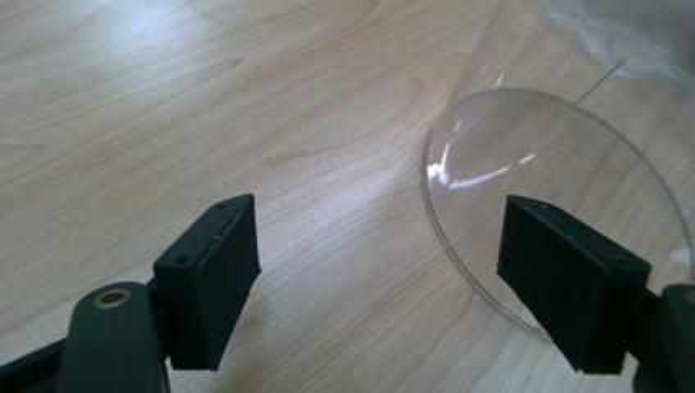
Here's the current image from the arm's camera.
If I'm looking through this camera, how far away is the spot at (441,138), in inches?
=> It's 7.0 in away.
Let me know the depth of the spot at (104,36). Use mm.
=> Looks like 167 mm.
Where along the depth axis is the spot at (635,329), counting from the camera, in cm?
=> 6.6 cm from the camera.
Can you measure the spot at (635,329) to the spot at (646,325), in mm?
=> Roughly 3 mm in a straight line.
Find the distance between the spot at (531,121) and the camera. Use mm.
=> It's about 196 mm away.
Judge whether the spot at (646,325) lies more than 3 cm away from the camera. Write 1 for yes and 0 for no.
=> 1
